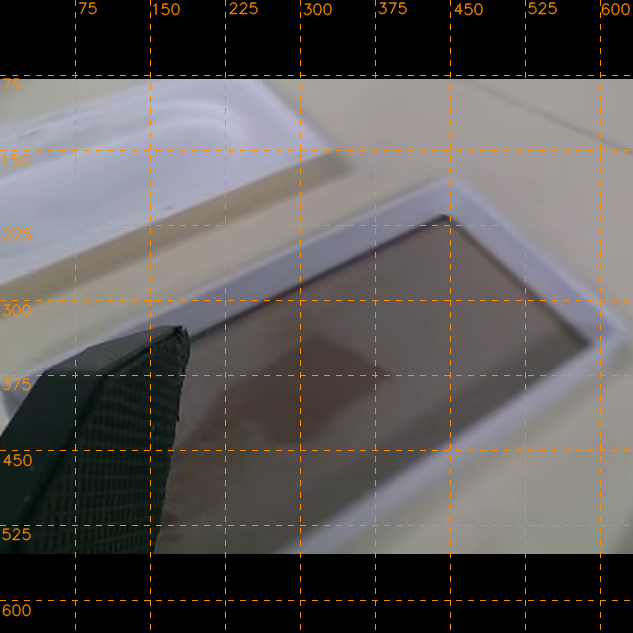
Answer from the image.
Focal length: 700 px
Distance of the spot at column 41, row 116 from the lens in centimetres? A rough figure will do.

~32 cm.

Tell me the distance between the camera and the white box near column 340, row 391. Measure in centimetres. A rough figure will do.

~22 cm.

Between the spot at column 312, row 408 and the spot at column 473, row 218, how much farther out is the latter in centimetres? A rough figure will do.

~5 cm.

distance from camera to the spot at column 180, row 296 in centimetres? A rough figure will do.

~25 cm.

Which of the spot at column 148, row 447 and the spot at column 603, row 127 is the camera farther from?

The spot at column 603, row 127.

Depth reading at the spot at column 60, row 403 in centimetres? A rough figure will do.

~7 cm.

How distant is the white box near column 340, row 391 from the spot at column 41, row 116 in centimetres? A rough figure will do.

~20 cm.

